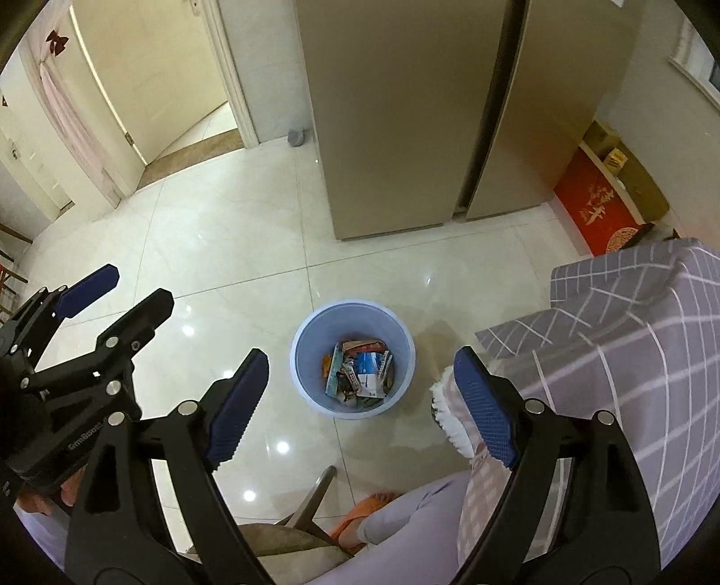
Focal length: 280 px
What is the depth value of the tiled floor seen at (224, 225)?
100.8 centimetres
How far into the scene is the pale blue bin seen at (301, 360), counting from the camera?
55.6 centimetres
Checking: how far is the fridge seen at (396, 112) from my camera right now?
52.8 centimetres
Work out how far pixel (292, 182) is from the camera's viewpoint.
109.3 centimetres
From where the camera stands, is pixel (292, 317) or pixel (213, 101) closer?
Pixel (292, 317)
